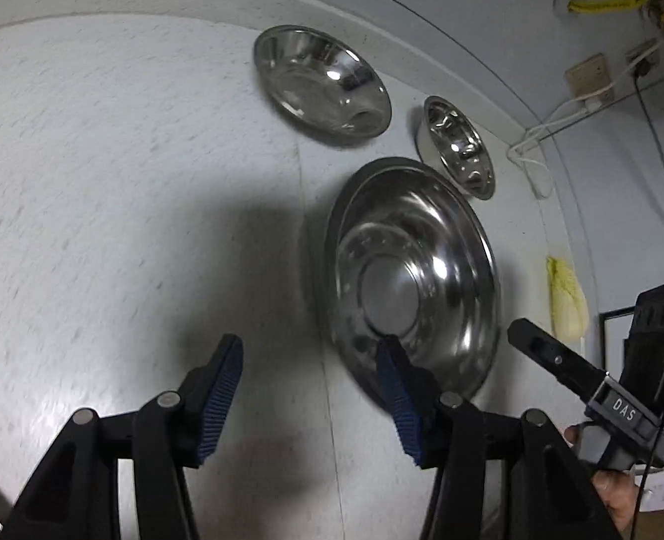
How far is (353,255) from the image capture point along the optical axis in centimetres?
19.8

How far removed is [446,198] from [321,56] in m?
0.154

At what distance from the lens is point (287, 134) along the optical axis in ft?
0.636

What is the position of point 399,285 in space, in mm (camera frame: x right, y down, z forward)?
(50, 11, 220)

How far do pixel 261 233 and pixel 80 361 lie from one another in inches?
4.79

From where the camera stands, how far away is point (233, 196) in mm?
165

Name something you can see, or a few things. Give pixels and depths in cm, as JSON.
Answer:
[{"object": "smaller deep steel bowl", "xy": [456, 145], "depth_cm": 29.6}, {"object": "white counter", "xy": [89, 198], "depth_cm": 11.8}, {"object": "wide shallow steel bowl", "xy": [321, 84], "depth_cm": 21.6}, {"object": "yellow-green cabbage", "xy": [563, 296], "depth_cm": 39.1}, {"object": "large steel plate", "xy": [419, 273], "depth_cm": 23.1}]

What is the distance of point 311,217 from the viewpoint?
0.191m

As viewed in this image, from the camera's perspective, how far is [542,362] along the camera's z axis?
15.2 centimetres

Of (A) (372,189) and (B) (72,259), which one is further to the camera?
(A) (372,189)

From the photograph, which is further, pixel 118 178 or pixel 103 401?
pixel 118 178

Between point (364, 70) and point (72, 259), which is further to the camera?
point (364, 70)

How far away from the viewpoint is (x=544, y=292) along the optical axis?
15.93 inches

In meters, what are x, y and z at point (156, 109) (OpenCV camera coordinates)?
(-0.106, -0.098, 0.145)

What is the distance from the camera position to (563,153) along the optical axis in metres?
0.426

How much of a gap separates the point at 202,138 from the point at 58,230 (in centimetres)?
10.0

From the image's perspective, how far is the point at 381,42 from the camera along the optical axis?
0.776 ft

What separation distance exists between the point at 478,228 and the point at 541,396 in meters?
0.327
